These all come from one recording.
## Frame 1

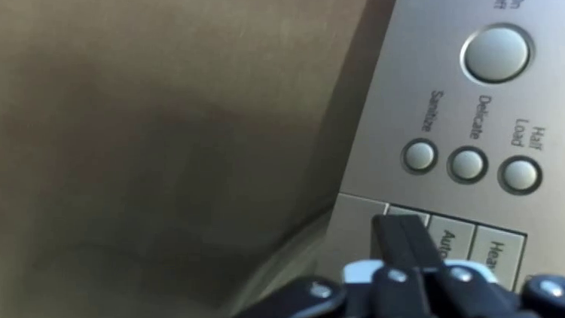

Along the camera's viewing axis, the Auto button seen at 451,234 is 18 cm out.
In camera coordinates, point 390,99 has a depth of 21 cm.
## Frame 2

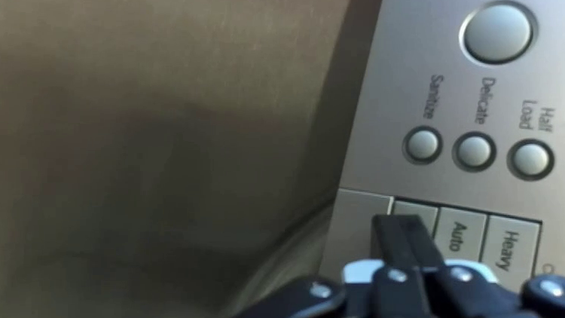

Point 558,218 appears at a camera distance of 16 cm.
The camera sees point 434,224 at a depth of 18 cm.
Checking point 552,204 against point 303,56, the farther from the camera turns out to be point 303,56.
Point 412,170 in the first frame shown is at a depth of 19 cm.
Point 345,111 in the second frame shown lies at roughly 22 cm from the camera.
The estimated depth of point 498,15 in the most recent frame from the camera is 19 cm.
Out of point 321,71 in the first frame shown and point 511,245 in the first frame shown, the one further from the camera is point 321,71 in the first frame shown.
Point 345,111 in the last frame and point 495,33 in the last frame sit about 6 cm from each other.
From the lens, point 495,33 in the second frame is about 19 cm away.
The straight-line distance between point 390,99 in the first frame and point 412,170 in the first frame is 3 cm.
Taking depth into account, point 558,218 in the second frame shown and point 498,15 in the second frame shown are 7 cm apart.
